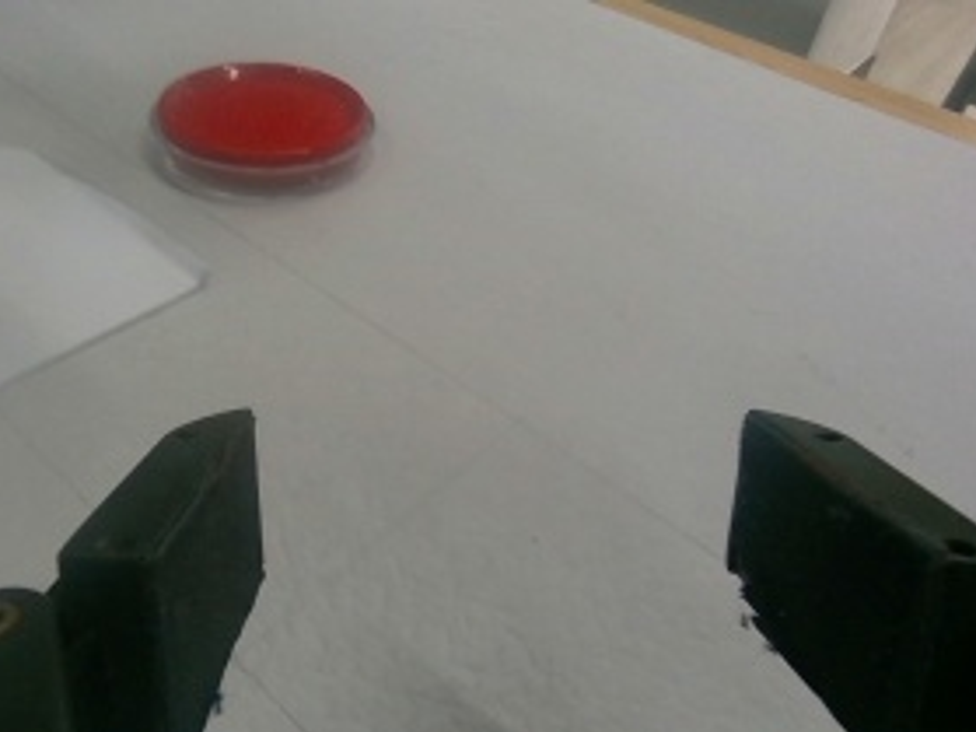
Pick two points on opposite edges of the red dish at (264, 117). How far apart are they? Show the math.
Physical size ~ 7.5 cm
Opposite edges: (155, 124), (372, 124)
Size in pixels = 372 - 155 = 217 px
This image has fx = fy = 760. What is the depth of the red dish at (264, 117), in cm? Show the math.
Depth = focal length * physical size / size in pixels = 760 * 7.5 / 217 = 26.3 cm
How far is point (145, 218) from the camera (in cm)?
24.5
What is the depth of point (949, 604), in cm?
6.4
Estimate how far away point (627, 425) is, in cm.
20.0
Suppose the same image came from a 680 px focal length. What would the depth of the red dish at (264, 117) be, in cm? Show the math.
Depth = focal length * physical size / size in pixels = 680 * 7.5 / 217 = 23.5 cm
